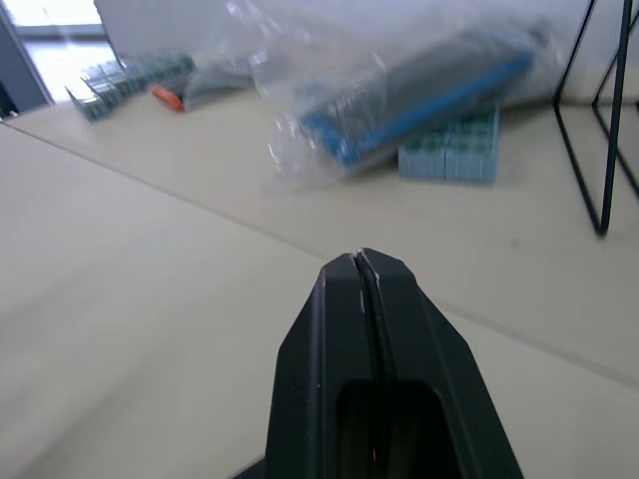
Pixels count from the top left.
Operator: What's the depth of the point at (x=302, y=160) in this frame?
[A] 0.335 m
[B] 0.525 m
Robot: [A] 0.335 m
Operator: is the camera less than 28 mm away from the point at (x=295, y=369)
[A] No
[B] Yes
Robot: [A] No
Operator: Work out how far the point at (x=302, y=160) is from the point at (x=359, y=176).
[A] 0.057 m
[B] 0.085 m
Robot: [A] 0.057 m
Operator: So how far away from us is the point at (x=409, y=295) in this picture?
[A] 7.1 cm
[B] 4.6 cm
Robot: [A] 7.1 cm
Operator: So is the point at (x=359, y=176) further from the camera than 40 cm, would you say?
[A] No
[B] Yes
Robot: [A] No
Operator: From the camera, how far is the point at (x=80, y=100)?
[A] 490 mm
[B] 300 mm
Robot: [A] 490 mm
